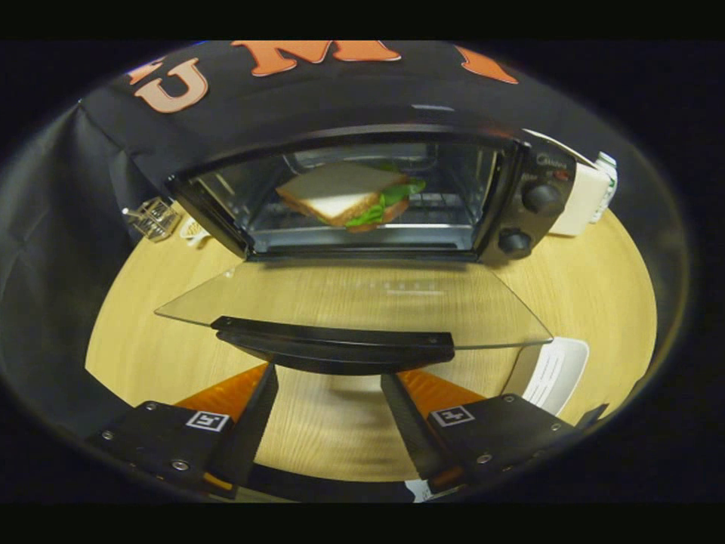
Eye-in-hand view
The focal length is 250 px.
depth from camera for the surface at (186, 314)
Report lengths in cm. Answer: About 32.9 cm
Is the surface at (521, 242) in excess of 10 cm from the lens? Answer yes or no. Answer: Yes
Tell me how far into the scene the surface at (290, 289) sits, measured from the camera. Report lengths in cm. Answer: About 32.6 cm
